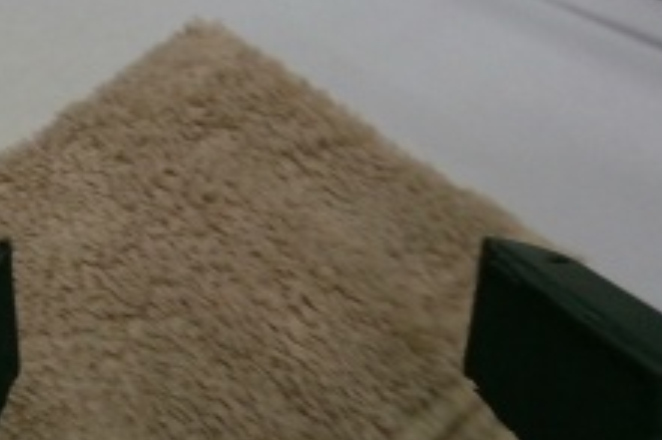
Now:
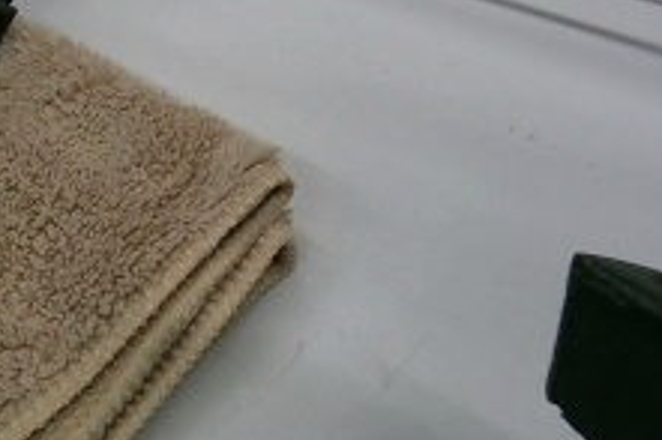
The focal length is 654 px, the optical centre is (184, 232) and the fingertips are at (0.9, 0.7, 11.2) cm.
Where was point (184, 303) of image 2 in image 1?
[475, 430]
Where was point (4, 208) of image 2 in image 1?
[249, 276]
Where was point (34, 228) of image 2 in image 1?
[287, 307]
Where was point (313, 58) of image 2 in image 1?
[564, 135]
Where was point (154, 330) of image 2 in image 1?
out of view
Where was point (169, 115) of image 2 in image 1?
[444, 198]
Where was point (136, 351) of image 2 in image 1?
out of view
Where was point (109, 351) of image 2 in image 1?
out of view
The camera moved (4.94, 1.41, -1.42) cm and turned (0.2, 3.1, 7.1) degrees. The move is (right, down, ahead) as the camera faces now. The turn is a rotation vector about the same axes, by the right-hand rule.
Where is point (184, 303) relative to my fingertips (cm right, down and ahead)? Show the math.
Same point in image 1: (475, 430)
Lens distortion: small
With the camera's turn undone = (475, 430) rotated by (-0.2, -3.1, -7.1) degrees = (456, 393)
Parallax in x = 456 - 184 = 272 px
Pixels from centre = 456 - 184 = 272 px
Depth = (focal length * move right - pixels from centre * move ahead) / parallax = (654 * 4.94 - 272 * (-1.42)) / 272 = (3230.76 - (-386.24)) / 272 = 3617 / 272 = 13.3 cm
Right of the camera = (x - centre x) * depth / focal length = (184 - 184) * 13.3 / 654 = 0.0 cm
Down from the camera = (y - centre y) * depth / focal length = (303 - 232) * 13.3 / 654 = 1.4 cm
Offset = (right, down, depth) - fingertips = (0.0, 1.4, 13.3) - (0.9, 0.7, 11.2) = (-0.9, 0.7, 2.1) cm
Would closing now pinch that exact spot? no
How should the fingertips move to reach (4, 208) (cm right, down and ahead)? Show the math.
Same point in image 1: (249, 276)
Lens distortion: small
With the camera's turn undone = (249, 276) rotated by (-0.2, -3.1, -7.1) degrees = (219, 272)
Parallax in x = 219 - 4 = 215 px
Pixels from centre = 219 - 184 = 35 px
Depth = (focal length * move right - pixels from centre * move ahead) / parallax = (654 * 4.94 - 35 * (-1.42)) / 215 = (3230.76 - (-49.7)) / 215 = 3280.46 / 215 = 15.3 cm
Right of the camera = (x - centre x) * depth / focal length = (4 - 184) * 15.3 / 654 = -4.2 cm
Down from the camera = (y - centre y) * depth / focal length = (208 - 232) * 15.3 / 654 = -0.6 cm
Offset = (right, down, depth) - fingertips = (-4.2, -0.6, 15.3) - (0.9, 0.7, 11.2) = (-5.1, -1.3, 4.1) cm
Would closing now pinch that exact spot? no
